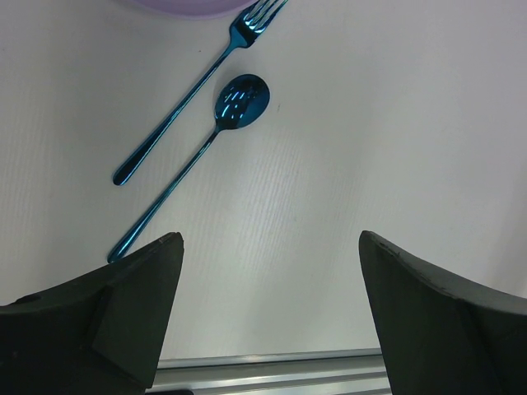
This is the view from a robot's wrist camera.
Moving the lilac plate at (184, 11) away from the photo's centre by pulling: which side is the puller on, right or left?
left

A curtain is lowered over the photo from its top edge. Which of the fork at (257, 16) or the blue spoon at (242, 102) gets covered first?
the fork

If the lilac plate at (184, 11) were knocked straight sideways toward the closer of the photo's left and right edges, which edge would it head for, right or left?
left

